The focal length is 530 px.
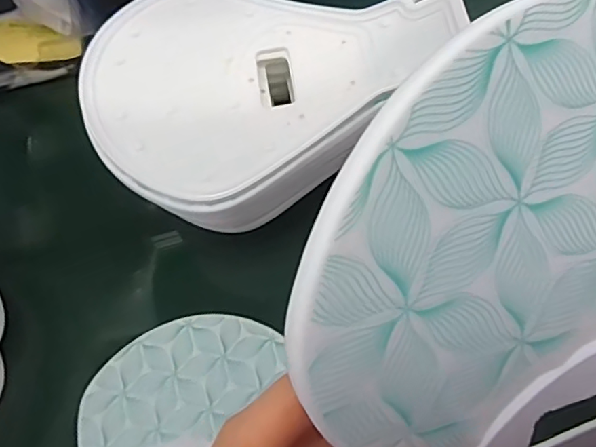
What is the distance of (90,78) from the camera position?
0.37 m

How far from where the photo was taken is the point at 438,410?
134 mm

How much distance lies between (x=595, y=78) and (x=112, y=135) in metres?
0.30

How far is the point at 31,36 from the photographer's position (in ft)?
1.74

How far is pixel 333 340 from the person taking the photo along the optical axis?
0.12 metres

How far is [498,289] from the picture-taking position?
0.411 ft

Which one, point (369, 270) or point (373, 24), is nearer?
point (369, 270)

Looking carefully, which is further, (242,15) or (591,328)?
(242,15)

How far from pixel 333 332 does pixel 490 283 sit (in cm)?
4.1

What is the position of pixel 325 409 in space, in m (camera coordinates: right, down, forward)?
(0.007, 0.041, 0.121)

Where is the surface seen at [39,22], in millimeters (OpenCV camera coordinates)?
(-234, -188, 533)

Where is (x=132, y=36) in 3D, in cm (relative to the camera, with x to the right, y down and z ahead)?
(-11.2, -13.1, 39.2)

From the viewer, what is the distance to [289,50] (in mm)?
389

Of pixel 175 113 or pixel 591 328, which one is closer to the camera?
pixel 591 328

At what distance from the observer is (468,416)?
0.14 meters

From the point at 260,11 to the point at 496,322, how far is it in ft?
1.11

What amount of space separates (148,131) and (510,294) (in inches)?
11.32

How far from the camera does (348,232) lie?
109 millimetres

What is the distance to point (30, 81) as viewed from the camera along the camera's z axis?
1.762ft

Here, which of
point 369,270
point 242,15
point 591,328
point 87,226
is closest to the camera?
point 369,270

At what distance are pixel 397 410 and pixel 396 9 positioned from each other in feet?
1.02

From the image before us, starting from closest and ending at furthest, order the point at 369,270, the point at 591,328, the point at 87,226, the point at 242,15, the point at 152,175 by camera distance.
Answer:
the point at 369,270 → the point at 591,328 → the point at 152,175 → the point at 242,15 → the point at 87,226
